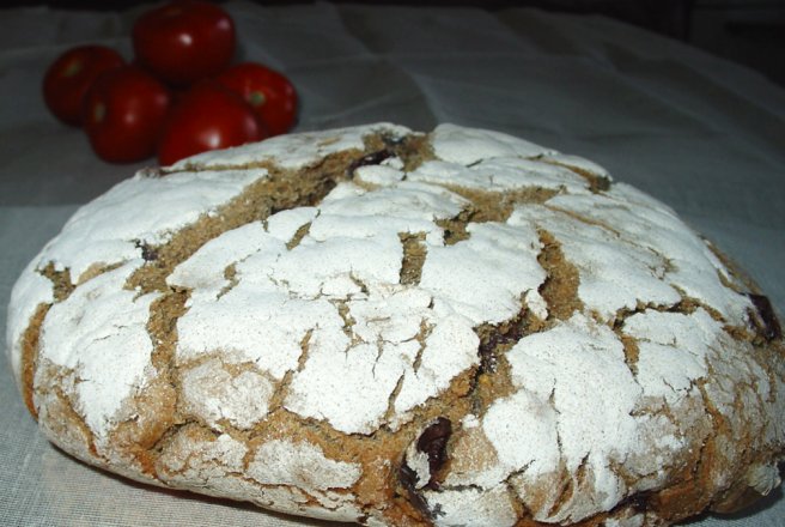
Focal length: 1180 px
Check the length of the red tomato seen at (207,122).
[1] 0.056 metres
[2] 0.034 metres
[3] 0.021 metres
[1] 0.056 metres

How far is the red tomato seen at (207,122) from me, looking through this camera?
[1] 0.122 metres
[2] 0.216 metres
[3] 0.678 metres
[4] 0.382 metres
[3] 0.678 metres

